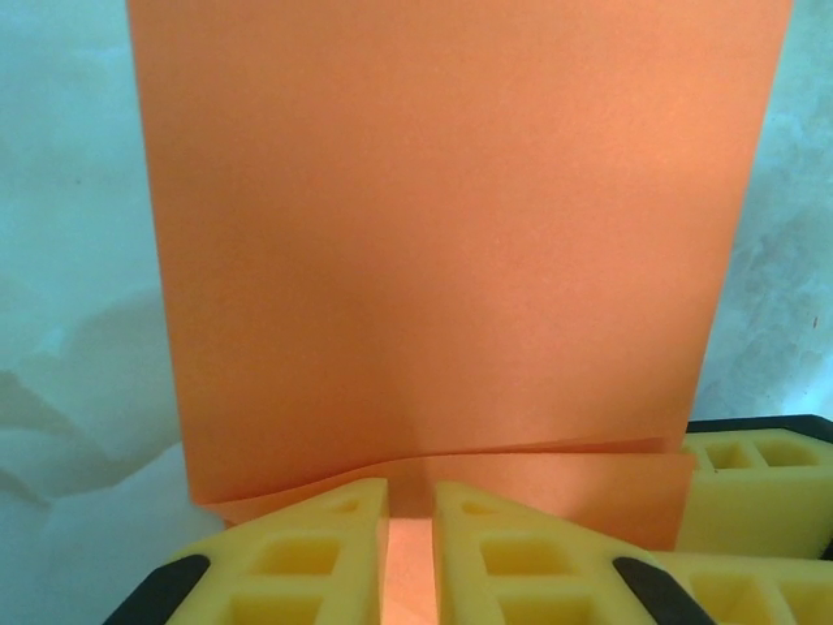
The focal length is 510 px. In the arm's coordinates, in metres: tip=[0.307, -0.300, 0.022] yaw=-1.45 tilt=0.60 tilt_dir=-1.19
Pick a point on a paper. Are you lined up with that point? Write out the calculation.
Paper: at (443, 249)
Spot straight below the gripper: (412, 503)
Gap right in the image ≈ 0.005 m
Gap up in the image ≈ 0.047 m
Image right, in the arm's axes = (cos(yaw), sin(yaw)) = (cos(-1.45), sin(-1.45)) = (0.121, -0.993)
Image up, in the arm's axes = (-sin(yaw), cos(yaw)) = (0.993, 0.121)
Move = gap right · image right + gap up · image up = 0.005 · (0.121, -0.993) + 0.047 · (0.993, 0.121) = (0.047, 0.001) m
Goal = tip + move = (0.307, -0.300) + (0.047, 0.001) = (0.354, -0.299) m
Distance to move = √(0.047² + 0.001²) = 0.047 m
Lined up (within 0.02 m)? 0.047 ≥ 0.02, so no
